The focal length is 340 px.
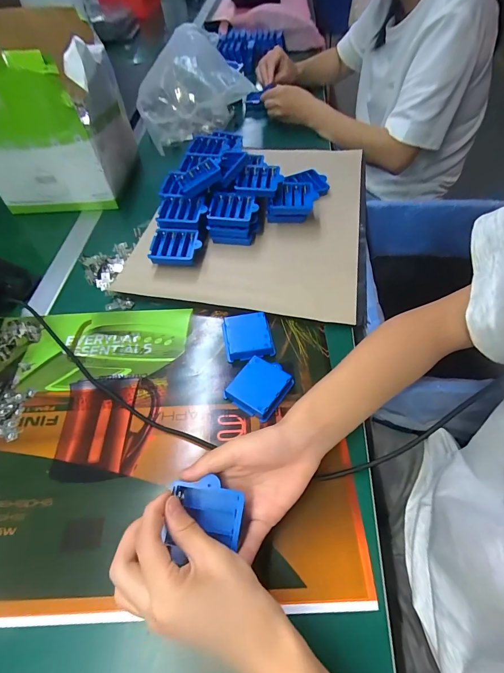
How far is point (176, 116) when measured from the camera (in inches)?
30.52

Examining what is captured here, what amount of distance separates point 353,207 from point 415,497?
59.3cm

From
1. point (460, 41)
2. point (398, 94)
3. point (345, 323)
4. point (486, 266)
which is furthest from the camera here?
point (398, 94)

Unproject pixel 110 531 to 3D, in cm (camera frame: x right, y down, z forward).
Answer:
(-14.1, 19.6, 32.4)

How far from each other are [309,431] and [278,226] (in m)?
0.411

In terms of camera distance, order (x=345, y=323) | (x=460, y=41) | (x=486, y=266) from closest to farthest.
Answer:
(x=486, y=266) → (x=345, y=323) → (x=460, y=41)

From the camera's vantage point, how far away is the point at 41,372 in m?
0.444

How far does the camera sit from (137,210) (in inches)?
27.88

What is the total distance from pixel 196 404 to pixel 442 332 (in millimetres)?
291

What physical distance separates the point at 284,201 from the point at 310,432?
42.0 centimetres

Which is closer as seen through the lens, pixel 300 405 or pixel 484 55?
pixel 300 405

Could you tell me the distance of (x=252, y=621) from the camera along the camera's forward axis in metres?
0.208

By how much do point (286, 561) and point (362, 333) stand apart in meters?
0.298

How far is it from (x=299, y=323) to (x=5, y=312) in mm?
431

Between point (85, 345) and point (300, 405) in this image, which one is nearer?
point (300, 405)

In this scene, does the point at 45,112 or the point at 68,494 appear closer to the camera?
the point at 68,494

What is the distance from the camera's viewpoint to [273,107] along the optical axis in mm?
813

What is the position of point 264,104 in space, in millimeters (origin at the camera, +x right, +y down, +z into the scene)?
(31, -541, 849)

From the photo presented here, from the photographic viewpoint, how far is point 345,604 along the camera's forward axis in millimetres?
280

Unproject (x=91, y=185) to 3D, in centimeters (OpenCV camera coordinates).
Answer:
(-28.7, -26.5, 63.1)

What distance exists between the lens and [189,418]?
400mm

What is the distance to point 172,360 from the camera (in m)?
0.451

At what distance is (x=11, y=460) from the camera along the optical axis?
0.374 metres
